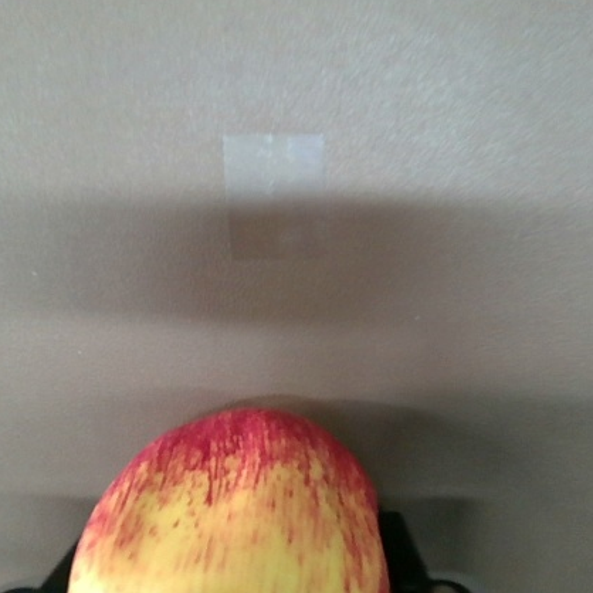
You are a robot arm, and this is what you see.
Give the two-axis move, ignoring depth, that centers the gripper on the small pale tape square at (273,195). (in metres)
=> right by 0.01, then up by 0.10
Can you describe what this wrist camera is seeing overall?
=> A rounded red and yellow object that looks like an apple or similar fruit fills the bottom of the view, with black parts on either side of it. Behind it is a plain greyish-beige surface with soft shadows across it. A small, pale, see-through square that looks like tape is stuck to that surface.
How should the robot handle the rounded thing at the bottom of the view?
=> Grip it gently but securely around its sides, so it neither gets dented nor slips and rolls away.
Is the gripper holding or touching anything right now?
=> Apparently a red and yellow fruit-like object
